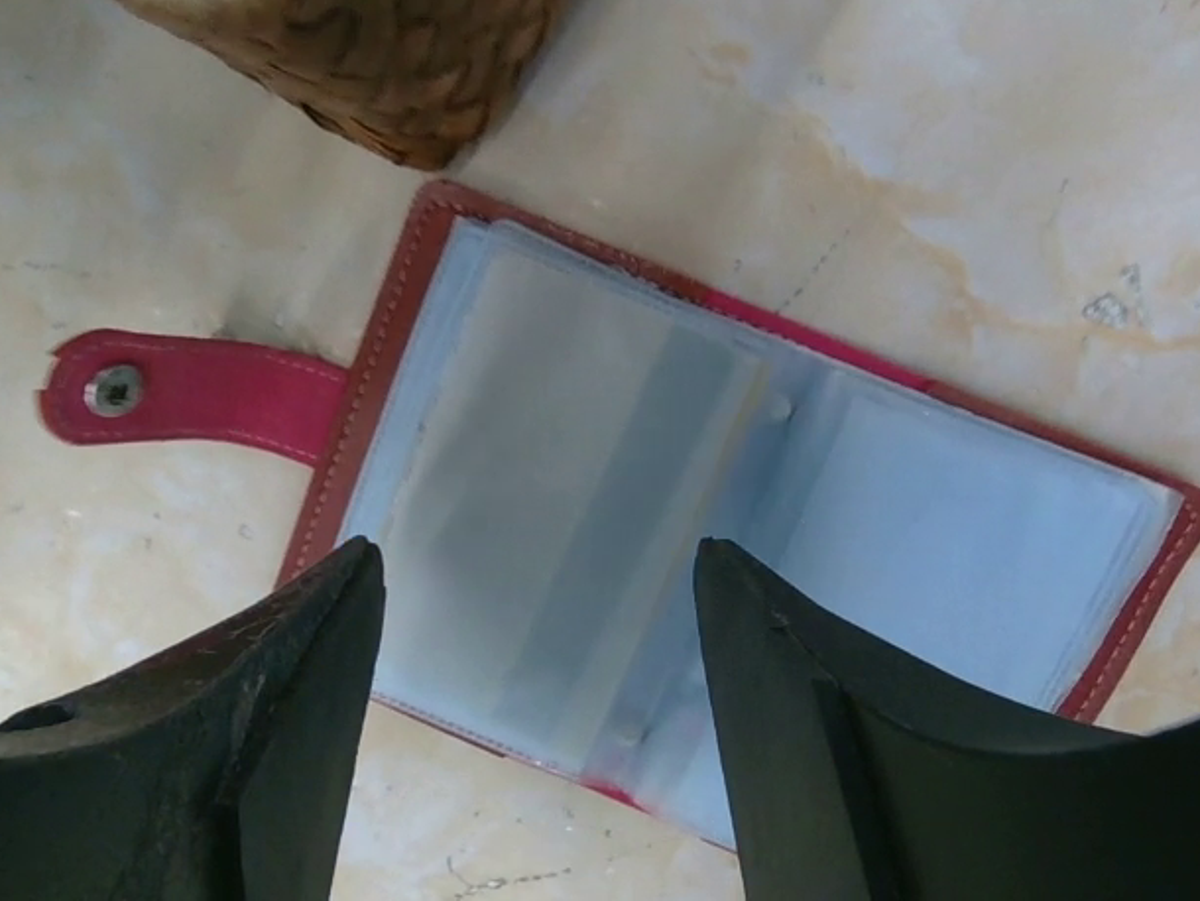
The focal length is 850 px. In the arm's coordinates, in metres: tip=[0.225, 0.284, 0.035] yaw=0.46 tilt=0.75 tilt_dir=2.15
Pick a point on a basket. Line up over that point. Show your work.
Basket: pixel (394, 40)
Spot straight below the gripper: (554, 527)
Offset right in the image ~ -0.015 m
Offset up in the image ~ 0.074 m
Image right, in the arm's axes = (cos(yaw), sin(yaw)) = (cos(0.46), sin(0.46)) = (0.896, 0.444)
Image up, in the arm's axes = (-sin(yaw), cos(yaw)) = (-0.444, 0.896)
Move = offset right * image right + offset up * image up = -0.015 * (0.896, 0.444) + 0.074 * (-0.444, 0.896) = (-0.046, 0.060) m
New position = tip + move = (0.225, 0.284) + (-0.046, 0.060) = (0.179, 0.344) m
Length of the move = sqrt((-0.046)**2 + 0.060**2) = 0.076 m
Lined up before the move (within 0.02 m)? 0.076 >= 0.02, so no
